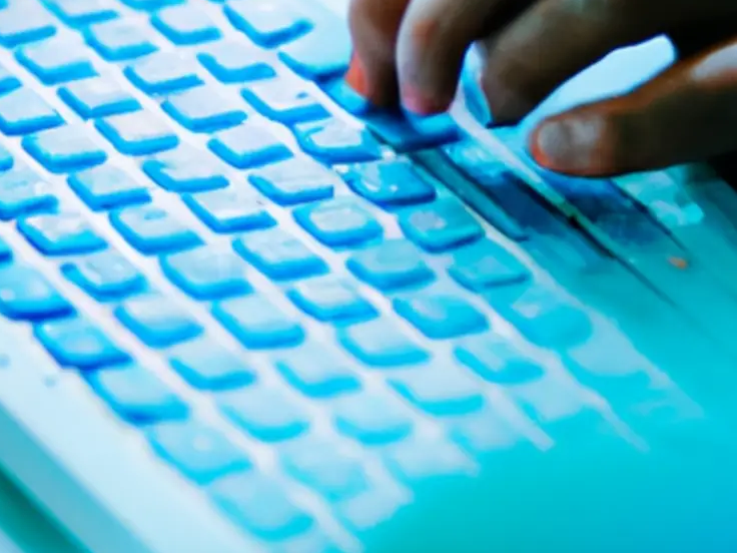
The distance from the camera to the keyboard key at (197,451) is 12.8 in.
Physically, the keyboard key at (197,451) is about 0.6 in in length.
